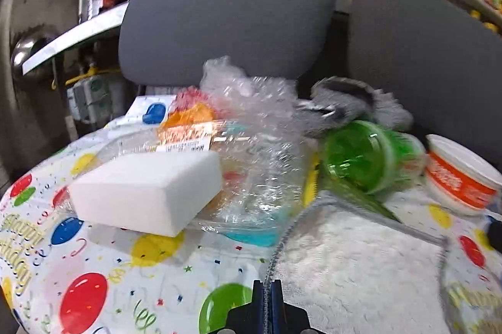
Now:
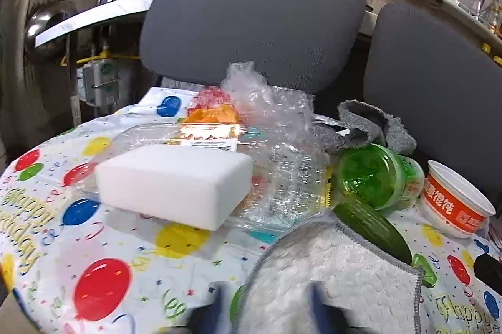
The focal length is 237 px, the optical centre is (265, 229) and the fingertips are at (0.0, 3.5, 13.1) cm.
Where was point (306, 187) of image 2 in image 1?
[283, 178]
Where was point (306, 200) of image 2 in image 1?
[283, 192]
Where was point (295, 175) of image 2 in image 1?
[273, 166]
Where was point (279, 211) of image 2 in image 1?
[254, 207]
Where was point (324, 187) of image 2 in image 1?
[305, 175]
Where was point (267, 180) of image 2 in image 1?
[243, 175]
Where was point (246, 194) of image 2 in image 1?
[217, 193]
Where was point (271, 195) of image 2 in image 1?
[246, 191]
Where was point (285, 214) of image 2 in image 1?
[261, 210]
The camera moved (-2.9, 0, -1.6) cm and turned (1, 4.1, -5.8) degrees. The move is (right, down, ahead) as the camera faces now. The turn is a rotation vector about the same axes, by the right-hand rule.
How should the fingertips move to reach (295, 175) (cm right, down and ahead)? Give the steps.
Same point in image 1: (273, 166)
Lens distortion: small
With the camera's turn undone = (273, 166) rotated by (-1, -4.1, 5.8) degrees = (262, 171)
Disparity in x = 262 - 295 = -33 px
Pixels from centre = 262 - 265 = -3 px
Depth = (focal length * move right - pixels from centre * move ahead) / disparity = (237 * (-2.9) - (-3) * (-1.6)) / (-33) = (-687.3 - 4.8) / (-33) = -692.1 / (-33) = 21.0 cm
Right of the camera = (x - centre x) * depth / focal length = (295 - 265) * 21.0 / 237 = 2.7 cm
Down from the camera = (y - centre y) * depth / focal length = (175 - 229) * 21.0 / 237 = -4.8 cm
From the fingertips = (right, down, depth) - fingertips = (2.7, -4.8, 21.0) - (0.0, 3.5, 13.1) = (2.7, -8.3, 7.9) cm
Would closing now pinch that exact spot? no
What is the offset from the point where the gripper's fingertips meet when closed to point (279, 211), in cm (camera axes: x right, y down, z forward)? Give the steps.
Same point in image 1: (254, 207)
Lens distortion: small
With the camera's turn undone = (254, 207) rotated by (-1, -4.1, 5.8) degrees = (239, 209)
Disparity in x = 239 - 279 = -40 px
Pixels from centre = 239 - 265 = -26 px
Depth = (focal length * move right - pixels from centre * move ahead) / disparity = (237 * (-2.9) - (-26) * (-1.6)) / (-40) = (-687.3 - 41.6) / (-40) = -728.9 / (-40) = 18.2 cm
Right of the camera = (x - centre x) * depth / focal length = (279 - 265) * 18.2 / 237 = 1.1 cm
Down from the camera = (y - centre y) * depth / focal length = (211 - 229) * 18.2 / 237 = -1.4 cm
From the fingertips = (right, down, depth) - fingertips = (1.1, -1.4, 18.2) - (0.0, 3.5, 13.1) = (1.1, -4.9, 5.1) cm
Would closing now pinch that exact spot? no
